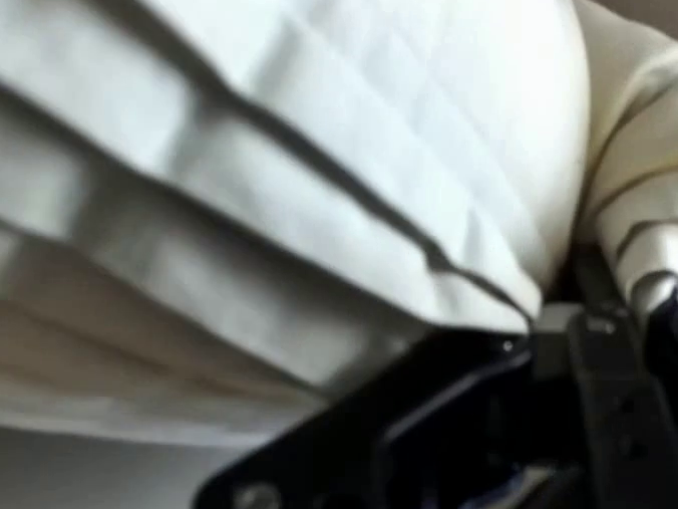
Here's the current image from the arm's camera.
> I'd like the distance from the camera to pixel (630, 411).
Close to 3.6 inches.
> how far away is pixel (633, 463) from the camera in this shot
Around 3.2 inches.
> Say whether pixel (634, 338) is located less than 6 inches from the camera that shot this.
yes
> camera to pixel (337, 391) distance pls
4.7 inches or so.
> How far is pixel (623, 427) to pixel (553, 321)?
My estimate is 1.7 inches.
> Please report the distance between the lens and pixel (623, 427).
It's about 3.5 inches away.
